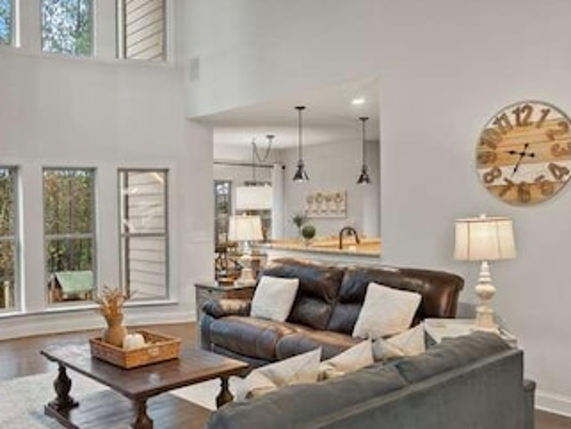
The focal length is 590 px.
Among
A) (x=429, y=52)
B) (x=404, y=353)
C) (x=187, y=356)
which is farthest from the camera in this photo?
(x=429, y=52)

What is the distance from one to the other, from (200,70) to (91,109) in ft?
4.88

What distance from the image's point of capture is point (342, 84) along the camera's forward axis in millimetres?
6061

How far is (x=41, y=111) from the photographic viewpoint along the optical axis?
7.14 m

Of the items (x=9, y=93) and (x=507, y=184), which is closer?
(x=507, y=184)

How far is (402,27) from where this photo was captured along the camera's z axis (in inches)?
214

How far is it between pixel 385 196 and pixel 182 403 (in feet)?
8.52

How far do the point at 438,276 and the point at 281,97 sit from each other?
113 inches

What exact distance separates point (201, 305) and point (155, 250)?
1835 mm

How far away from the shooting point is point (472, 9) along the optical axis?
16.2ft

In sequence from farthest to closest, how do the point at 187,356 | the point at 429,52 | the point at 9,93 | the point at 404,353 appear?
the point at 9,93
the point at 429,52
the point at 187,356
the point at 404,353

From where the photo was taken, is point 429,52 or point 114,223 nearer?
point 429,52

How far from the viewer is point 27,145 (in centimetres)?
701

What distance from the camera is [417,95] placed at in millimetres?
5349

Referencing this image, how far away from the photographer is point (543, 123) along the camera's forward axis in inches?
181

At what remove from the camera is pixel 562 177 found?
4502 millimetres

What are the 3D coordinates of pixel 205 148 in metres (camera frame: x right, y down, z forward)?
(-1.13, -0.92, 8.27)

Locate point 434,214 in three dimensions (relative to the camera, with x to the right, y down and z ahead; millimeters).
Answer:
(1301, 4, 5286)

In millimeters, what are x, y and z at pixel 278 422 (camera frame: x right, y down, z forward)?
(-26, 684, 1933)

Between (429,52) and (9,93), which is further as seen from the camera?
(9,93)

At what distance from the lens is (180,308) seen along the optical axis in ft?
26.2

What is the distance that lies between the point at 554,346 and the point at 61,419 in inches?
145

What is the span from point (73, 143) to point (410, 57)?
14.1 ft
